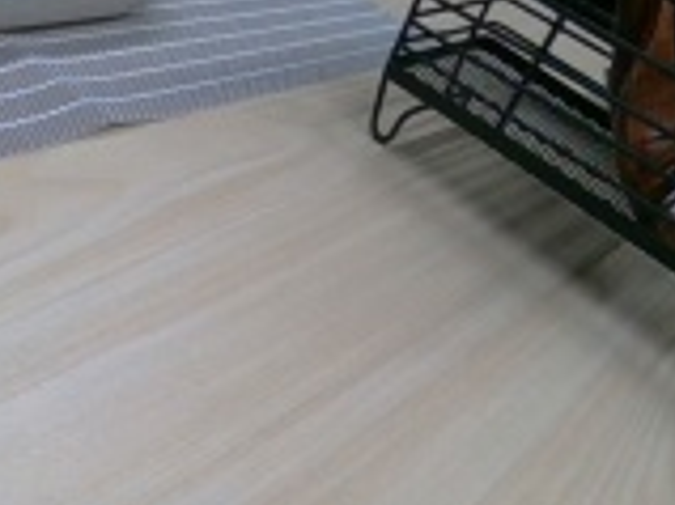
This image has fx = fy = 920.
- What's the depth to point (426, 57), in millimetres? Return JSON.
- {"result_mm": 357}
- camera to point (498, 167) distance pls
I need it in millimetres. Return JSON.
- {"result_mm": 376}
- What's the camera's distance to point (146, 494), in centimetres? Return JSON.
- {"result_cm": 17.8}
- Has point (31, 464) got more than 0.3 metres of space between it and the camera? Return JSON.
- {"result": false}
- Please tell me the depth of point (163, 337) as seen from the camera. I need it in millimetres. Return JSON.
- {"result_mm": 216}
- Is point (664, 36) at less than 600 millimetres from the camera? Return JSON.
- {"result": true}
